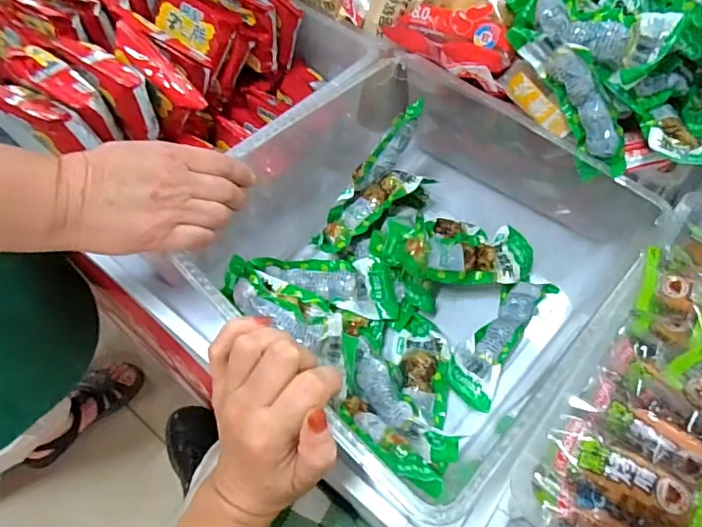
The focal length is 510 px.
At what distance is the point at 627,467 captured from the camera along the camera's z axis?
0.268 metres

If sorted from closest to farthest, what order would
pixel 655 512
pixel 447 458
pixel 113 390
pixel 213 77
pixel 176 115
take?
pixel 655 512
pixel 447 458
pixel 176 115
pixel 213 77
pixel 113 390

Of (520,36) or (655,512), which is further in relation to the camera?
(520,36)

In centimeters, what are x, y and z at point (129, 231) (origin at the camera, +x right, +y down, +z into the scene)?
(-14.5, -2.2, 34.7)

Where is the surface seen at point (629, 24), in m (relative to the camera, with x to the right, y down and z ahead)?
(0.213, -0.183, 0.364)

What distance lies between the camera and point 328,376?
30.3cm

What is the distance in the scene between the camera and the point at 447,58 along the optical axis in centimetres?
46.1

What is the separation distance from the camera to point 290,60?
1.812 ft

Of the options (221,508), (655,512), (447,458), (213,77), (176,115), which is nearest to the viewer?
(655,512)

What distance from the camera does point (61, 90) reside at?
0.418 m

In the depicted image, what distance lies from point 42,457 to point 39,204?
909mm

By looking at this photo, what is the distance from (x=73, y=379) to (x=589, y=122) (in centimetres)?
71.3

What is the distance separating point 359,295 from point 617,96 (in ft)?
0.918

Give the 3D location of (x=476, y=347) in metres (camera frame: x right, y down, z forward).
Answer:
(0.114, 0.075, 0.456)

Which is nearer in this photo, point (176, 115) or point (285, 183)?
point (176, 115)

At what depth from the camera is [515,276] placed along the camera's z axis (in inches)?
18.61

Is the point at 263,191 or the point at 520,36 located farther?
the point at 263,191

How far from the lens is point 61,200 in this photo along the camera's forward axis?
1.118ft

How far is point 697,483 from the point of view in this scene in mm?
265

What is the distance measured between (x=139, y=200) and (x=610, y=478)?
0.328 m

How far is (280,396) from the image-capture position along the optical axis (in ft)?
0.967

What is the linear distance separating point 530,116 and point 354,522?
0.405 m

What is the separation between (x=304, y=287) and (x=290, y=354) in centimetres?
18.8
